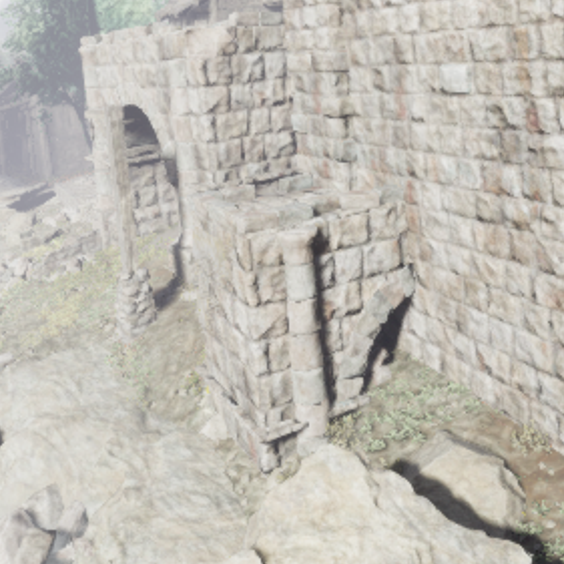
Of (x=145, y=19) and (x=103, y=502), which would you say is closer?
(x=103, y=502)

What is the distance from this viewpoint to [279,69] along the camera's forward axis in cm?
1441

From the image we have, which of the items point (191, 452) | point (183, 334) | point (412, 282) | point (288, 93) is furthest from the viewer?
point (288, 93)

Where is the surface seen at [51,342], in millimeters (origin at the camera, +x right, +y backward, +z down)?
(-5399, -15419, 1263)

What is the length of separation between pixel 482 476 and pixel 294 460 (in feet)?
9.23

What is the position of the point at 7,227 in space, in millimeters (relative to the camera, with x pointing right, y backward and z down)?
(-10971, -25326, -2284)

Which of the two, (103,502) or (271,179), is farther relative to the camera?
(271,179)

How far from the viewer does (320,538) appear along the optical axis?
6.27 metres

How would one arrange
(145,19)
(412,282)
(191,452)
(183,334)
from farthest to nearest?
(145,19) → (183,334) → (191,452) → (412,282)

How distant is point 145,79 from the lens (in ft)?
50.9

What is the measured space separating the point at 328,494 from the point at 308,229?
3.51 metres

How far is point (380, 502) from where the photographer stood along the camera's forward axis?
6384 mm

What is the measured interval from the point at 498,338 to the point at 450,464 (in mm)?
1738

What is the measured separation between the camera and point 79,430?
1150 centimetres

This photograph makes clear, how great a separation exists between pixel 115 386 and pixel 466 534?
824cm

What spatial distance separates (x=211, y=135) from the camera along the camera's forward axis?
13807 mm

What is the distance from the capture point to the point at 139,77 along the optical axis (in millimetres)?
15784

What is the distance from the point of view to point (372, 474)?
6506 millimetres

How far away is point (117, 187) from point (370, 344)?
20.9 ft

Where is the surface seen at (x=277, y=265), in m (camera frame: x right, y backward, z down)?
(-0.07, -8.91, -0.29)

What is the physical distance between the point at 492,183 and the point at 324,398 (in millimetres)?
3820

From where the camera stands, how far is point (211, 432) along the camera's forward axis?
1092 cm
